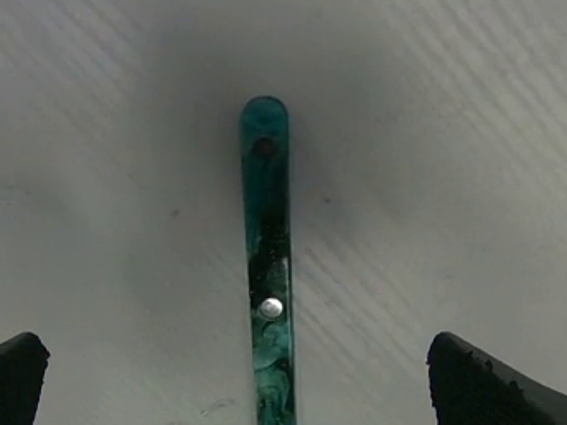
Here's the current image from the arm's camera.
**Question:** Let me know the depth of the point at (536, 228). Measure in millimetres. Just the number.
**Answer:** 179

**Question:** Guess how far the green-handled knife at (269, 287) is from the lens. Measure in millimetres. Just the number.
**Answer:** 181

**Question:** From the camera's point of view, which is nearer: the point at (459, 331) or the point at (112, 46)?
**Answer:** point at (112, 46)

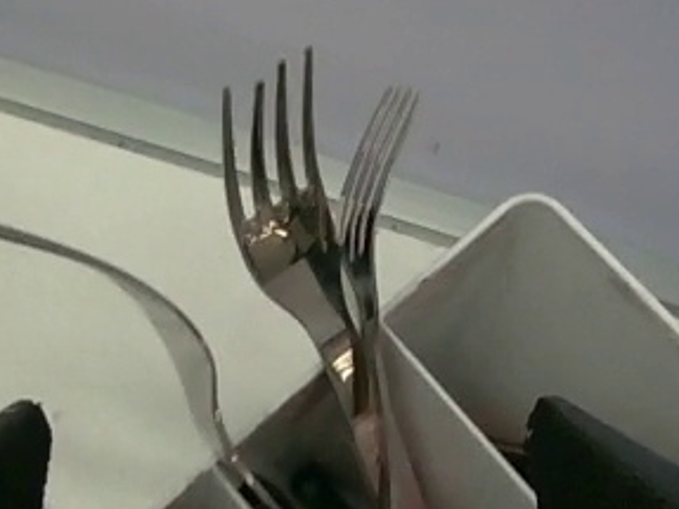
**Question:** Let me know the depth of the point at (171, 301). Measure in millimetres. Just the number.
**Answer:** 348

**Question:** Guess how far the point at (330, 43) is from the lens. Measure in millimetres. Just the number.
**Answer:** 364

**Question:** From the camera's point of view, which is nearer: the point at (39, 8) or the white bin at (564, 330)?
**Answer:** white bin at (564, 330)

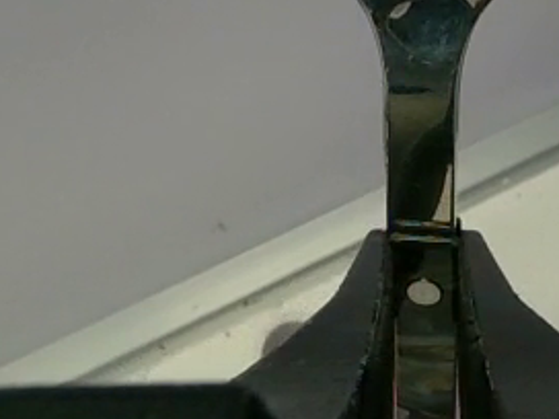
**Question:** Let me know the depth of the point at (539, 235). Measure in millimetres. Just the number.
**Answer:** 342

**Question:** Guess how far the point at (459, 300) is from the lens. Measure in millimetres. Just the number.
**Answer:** 123

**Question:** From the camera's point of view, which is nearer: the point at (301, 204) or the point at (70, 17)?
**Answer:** point at (70, 17)

